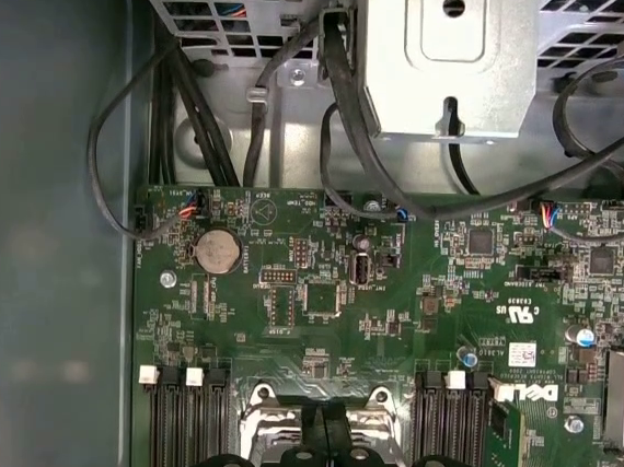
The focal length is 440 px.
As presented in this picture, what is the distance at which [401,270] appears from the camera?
0.205 m

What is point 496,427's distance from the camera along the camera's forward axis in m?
0.191

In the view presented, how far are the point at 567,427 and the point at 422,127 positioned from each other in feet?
0.573

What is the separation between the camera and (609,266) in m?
0.208

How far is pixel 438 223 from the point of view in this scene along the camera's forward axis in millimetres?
206

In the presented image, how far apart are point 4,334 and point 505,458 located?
193mm

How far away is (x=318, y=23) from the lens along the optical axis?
0.164 m

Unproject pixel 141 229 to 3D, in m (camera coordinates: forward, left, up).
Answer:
(0.194, 0.077, 0.002)

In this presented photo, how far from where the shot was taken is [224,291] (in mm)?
203

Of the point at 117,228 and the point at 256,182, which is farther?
the point at 256,182

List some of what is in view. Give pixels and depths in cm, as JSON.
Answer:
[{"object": "silver drive cage", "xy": [448, 53], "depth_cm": 12.2}, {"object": "round coin battery", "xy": [218, 253], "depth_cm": 19.6}]

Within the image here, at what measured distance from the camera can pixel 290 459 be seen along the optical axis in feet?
0.337

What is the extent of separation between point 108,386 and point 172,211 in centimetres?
8.2

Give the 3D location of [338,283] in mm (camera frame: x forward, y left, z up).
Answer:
(204, -13, -24)

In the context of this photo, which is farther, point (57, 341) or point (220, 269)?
point (220, 269)

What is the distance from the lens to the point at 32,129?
127mm

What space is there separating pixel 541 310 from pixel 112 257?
0.649 ft

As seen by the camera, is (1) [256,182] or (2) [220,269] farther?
(1) [256,182]
